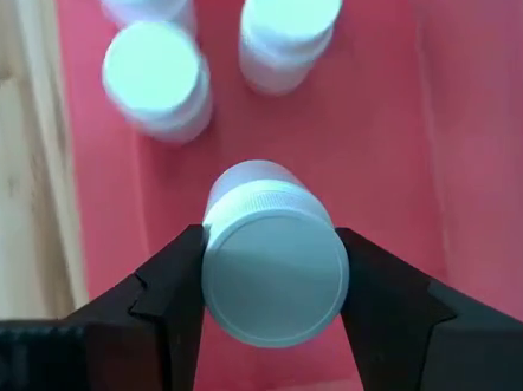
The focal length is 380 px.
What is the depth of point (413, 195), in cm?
21.7
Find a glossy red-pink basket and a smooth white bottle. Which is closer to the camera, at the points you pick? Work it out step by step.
Glossy red-pink basket: at (398, 143), depth ≈ 21.8 cm
Smooth white bottle: at (272, 265), depth ≈ 8.6 cm
Comparison: 8.6 < 21.8
Closer to the camera: smooth white bottle
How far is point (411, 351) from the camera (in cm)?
6.7
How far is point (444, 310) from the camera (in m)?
0.06
